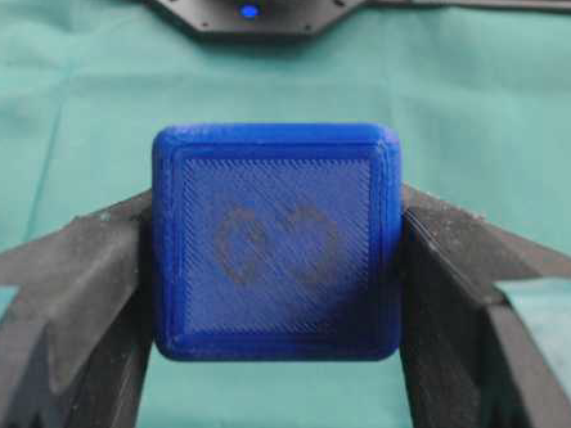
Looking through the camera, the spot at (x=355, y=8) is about 63.8 centimeters away.
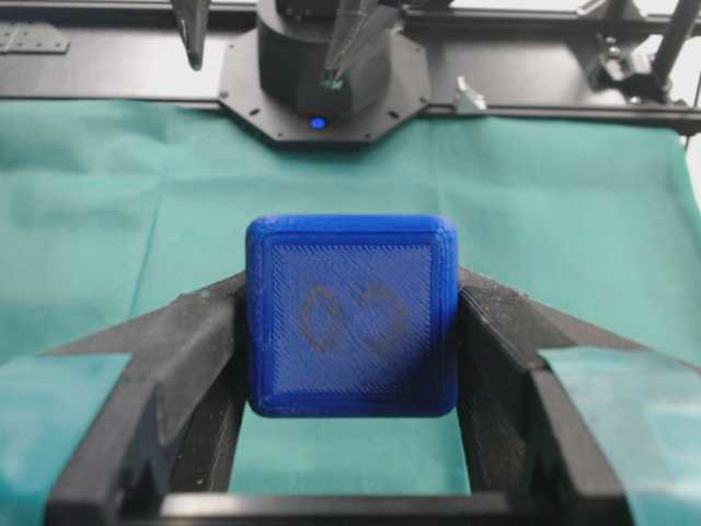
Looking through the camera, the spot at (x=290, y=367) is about 13.9 centimeters away.
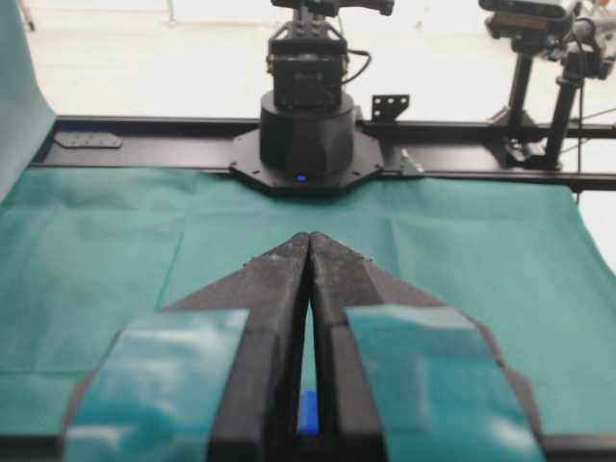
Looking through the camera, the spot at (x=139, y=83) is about 300.9 centimeters away.
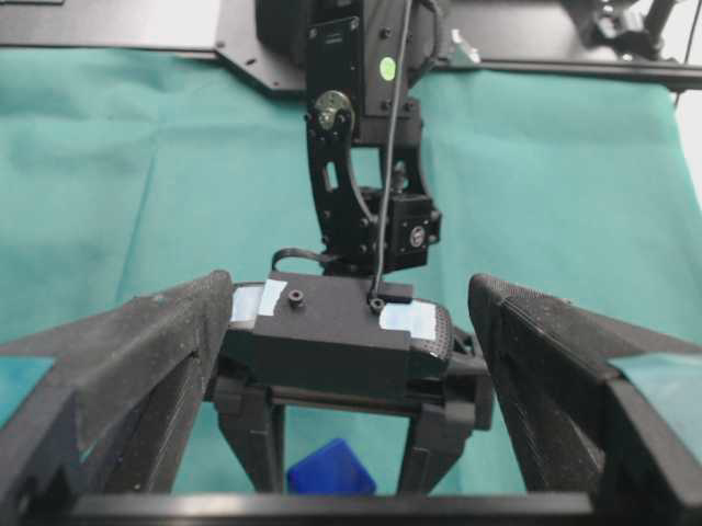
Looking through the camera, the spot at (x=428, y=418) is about 25.8 centimeters away.
